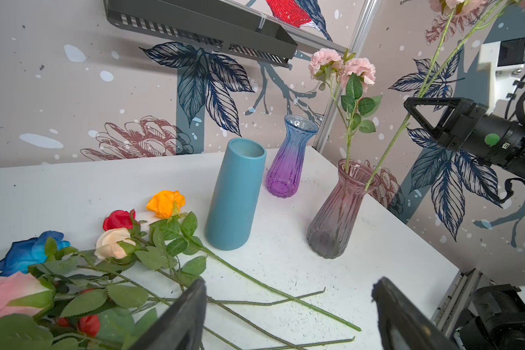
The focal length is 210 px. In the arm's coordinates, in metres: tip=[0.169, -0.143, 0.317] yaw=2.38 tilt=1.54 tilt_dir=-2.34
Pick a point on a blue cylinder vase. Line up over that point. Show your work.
Blue cylinder vase: at (241, 172)
Spot straight below the gripper: below the image
Gap right in the image: about -0.049 m
Gap up in the image: about 0.269 m
Image right, in the arm's axes = (cos(yaw), sin(yaw)) = (cos(2.38), sin(2.38)) = (-0.724, 0.690)
Image up, in the arm's axes = (-sin(yaw), cos(yaw)) = (-0.690, -0.724)
Move = gap right * image right + gap up * image up = -0.049 * (-0.724, 0.690) + 0.269 * (-0.690, -0.724) = (-0.150, -0.229) m
Goal = tip + move = (0.169, -0.143) + (-0.150, -0.229) = (0.019, -0.372) m
Distance to move = sqrt((-0.150)^2 + (-0.229)^2) = 0.274 m
Lined up to begin with (within 0.02 m)? 0.274 >= 0.02, so no
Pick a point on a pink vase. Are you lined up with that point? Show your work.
Pink vase: at (330, 229)
Spot straight below the gripper: below the image
Gap right in the image: about 0.169 m
Gap up in the image: about 0.308 m
Image right, in the arm's axes = (cos(yaw), sin(yaw)) = (cos(2.38), sin(2.38)) = (-0.724, 0.690)
Image up, in the arm's axes = (-sin(yaw), cos(yaw)) = (-0.690, -0.724)
Move = gap right * image right + gap up * image up = 0.169 * (-0.724, 0.690) + 0.308 * (-0.690, -0.724) = (-0.335, -0.106) m
Goal = tip + move = (0.169, -0.143) + (-0.335, -0.106) = (-0.166, -0.249) m
Distance to move = sqrt((-0.335)^2 + (-0.106)^2) = 0.351 m
Lined up (within 0.02 m)? 0.351 >= 0.02, so no
